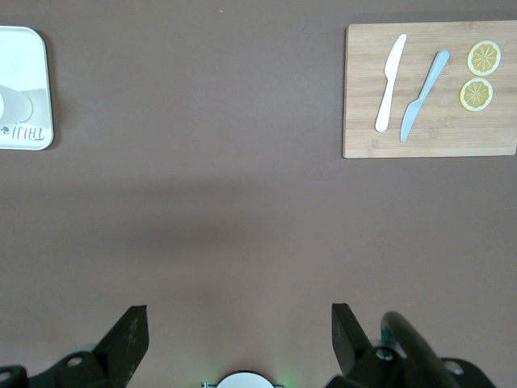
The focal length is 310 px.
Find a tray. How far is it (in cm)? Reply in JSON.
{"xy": [28, 64], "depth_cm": 57.3}
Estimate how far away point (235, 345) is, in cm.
69.4
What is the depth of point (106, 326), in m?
0.686
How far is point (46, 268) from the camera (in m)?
0.660
